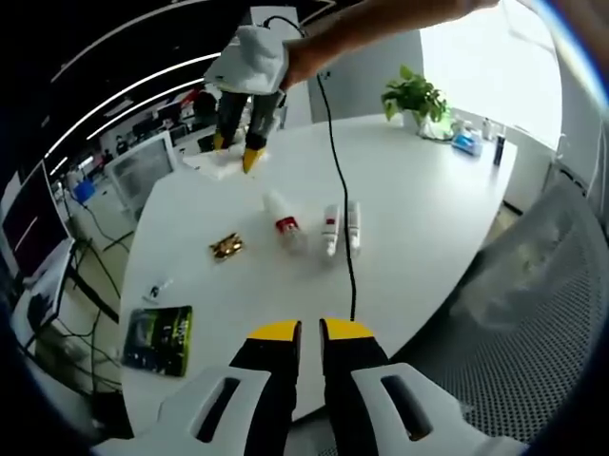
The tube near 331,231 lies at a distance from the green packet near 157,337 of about 327mm.
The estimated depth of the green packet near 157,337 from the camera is 207mm.
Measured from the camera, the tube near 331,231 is 311mm away.
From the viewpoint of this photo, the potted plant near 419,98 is 772mm away.
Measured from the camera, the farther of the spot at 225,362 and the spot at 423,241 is the spot at 423,241.
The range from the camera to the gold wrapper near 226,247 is 353mm.
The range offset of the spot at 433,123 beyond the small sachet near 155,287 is 540mm.
